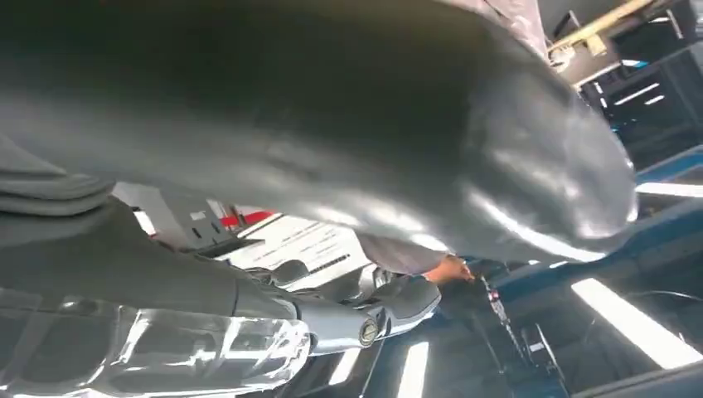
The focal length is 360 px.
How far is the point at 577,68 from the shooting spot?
2.486 metres

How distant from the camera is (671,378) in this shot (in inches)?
73.47

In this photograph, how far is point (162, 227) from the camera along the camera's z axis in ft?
4.016

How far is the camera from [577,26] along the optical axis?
2238 millimetres

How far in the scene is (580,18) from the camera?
2.228 m

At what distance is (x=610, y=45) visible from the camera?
2360mm

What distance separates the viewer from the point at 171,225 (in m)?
1.209

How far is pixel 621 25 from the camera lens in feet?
7.584

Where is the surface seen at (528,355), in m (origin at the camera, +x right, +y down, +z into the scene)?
(0.962, 0.839, 1.941)

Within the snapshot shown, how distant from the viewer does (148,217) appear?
4.091 feet

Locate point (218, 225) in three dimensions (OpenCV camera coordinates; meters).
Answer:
(-0.506, 0.089, 1.355)
